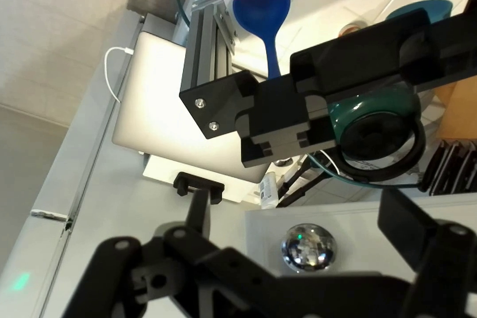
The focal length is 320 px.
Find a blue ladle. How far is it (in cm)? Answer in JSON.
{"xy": [260, 14], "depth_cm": 49.0}
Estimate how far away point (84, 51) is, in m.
1.610
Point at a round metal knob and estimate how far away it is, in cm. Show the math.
Pixel: (309, 242)
Opposite edges: (281, 248), (336, 248)
Apparent span = 336 - 281 = 55 px
Actual span ≈ 3.2 cm
Distance = focal length · actual span / apparent span = 320 · 3.2 / 55 = 18.6 cm
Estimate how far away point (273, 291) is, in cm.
8.0
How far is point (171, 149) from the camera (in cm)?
70.6
